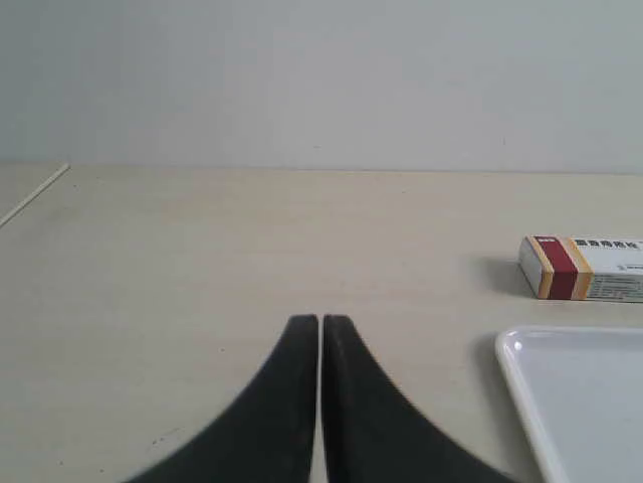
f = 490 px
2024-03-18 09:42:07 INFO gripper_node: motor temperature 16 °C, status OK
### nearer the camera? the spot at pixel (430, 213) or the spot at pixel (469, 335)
spot at pixel (469, 335)

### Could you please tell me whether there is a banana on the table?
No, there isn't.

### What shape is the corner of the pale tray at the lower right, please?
Rounded

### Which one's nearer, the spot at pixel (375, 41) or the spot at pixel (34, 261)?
spot at pixel (34, 261)

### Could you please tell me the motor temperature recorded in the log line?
16 °C

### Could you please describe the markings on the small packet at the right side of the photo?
It has a dark red band, an orange stripe and dark printed characters on a white background.

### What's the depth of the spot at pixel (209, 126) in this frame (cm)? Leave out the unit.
69.6

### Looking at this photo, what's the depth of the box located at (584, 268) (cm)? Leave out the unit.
43.3

